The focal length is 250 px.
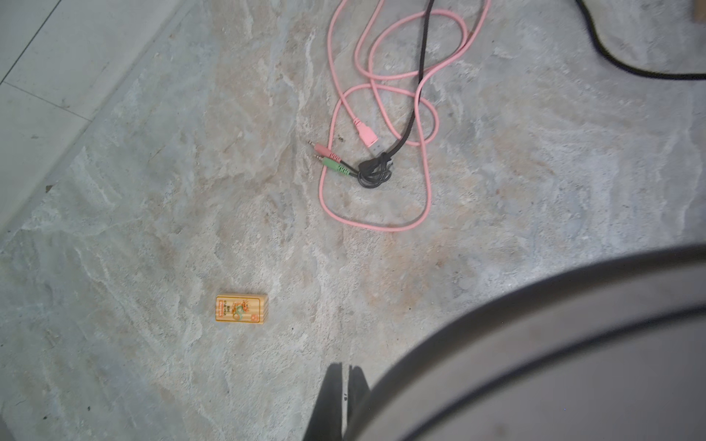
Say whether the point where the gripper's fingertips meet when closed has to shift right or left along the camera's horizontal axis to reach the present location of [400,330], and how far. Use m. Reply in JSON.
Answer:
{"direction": "right", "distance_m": 0.067}

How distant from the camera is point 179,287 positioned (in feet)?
1.035

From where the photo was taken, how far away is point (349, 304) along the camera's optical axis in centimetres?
28.2

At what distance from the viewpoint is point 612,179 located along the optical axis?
0.247 meters

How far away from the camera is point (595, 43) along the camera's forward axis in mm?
254

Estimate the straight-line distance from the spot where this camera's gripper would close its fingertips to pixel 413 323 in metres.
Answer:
0.198

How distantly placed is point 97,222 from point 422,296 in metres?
0.437

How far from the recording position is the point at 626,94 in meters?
0.248

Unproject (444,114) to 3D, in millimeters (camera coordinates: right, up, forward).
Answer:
(115, 124, 274)

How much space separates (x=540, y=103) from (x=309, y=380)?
1.242 feet

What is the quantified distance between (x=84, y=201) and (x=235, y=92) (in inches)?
10.11

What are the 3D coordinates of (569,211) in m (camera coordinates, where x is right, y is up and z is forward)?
(0.233, 0.022, 0.251)

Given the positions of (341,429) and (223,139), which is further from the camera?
(223,139)

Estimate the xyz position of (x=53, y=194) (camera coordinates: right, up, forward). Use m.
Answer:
(-0.412, 0.055, 0.353)

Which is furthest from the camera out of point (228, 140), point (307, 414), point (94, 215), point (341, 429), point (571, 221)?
point (94, 215)

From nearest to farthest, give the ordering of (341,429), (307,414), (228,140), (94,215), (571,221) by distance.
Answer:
(341,429) → (571,221) → (307,414) → (228,140) → (94,215)

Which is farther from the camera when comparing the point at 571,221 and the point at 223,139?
the point at 223,139

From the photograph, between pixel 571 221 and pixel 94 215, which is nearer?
pixel 571 221

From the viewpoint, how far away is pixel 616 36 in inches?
9.90

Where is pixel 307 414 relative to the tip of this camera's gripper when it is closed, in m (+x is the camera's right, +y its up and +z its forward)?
(-0.037, -0.143, 0.190)

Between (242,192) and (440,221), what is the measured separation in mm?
238

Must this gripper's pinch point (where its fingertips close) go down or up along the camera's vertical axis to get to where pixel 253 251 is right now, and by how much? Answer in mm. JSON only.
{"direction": "up", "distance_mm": 31}

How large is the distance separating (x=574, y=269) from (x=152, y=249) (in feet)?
1.321

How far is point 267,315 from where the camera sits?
0.295 metres

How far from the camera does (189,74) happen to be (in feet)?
1.069

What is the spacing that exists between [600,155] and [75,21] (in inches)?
23.69

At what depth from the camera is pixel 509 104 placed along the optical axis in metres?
0.264
